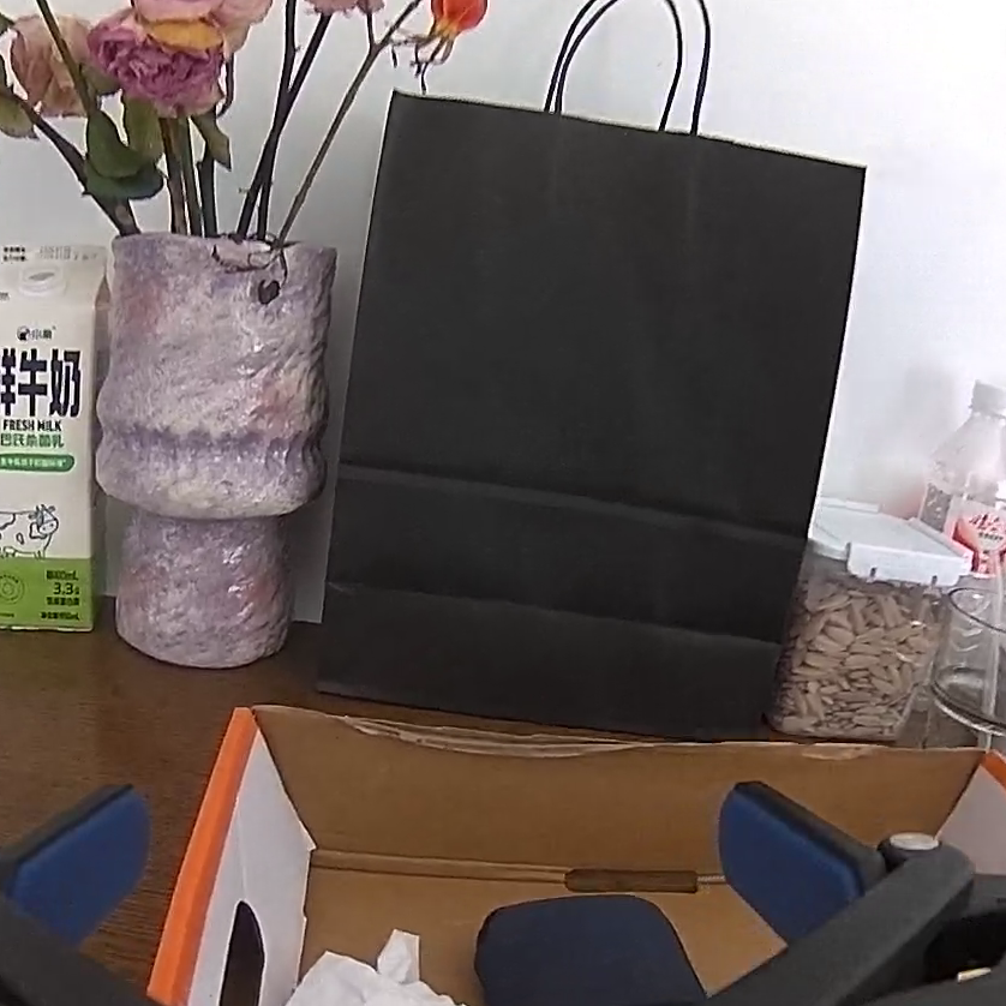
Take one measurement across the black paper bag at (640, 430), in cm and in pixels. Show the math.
True size ≈ 25.1 cm
Edge pixels: (350, 389), (822, 457)
Apparent size = √((822 - 350)² + (457 - 389)²) = 477 px
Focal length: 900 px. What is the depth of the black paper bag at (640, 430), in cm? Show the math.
Depth = focal length · true size / apparent size = 900 · 25.1 / 477 = 47.4 cm
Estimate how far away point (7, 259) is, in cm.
47.6
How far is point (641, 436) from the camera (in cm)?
45.4
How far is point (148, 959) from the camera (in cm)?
28.8
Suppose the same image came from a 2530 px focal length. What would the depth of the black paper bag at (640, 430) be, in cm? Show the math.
Depth = focal length · true size / apparent size = 2530 · 25.1 / 477 = 133.1 cm
